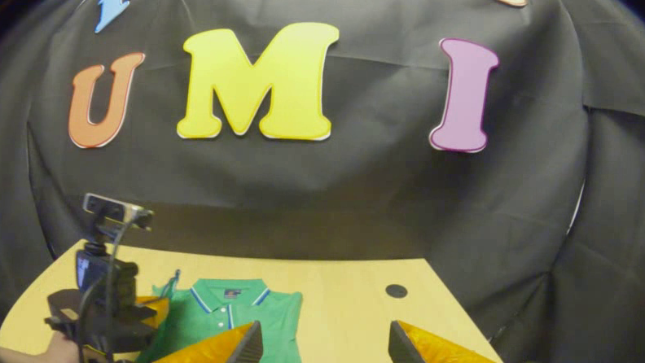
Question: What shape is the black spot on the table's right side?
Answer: It is round, looking like an oval from this angle.

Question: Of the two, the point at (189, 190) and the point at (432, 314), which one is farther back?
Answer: the point at (189, 190)

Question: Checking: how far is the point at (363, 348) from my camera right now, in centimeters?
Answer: approx. 36.3 centimeters

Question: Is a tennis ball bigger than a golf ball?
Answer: Yes, a tennis ball is bigger than a golf ball.

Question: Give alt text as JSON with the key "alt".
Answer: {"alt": "A green polo shirt on a light wooden table, with colourful letters on a black cloth backdrop behind it"}

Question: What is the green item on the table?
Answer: A collared polo shirt

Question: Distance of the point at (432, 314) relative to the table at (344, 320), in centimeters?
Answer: approx. 19.5 centimeters

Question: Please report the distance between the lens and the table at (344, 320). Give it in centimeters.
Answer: approx. 43.9 centimeters

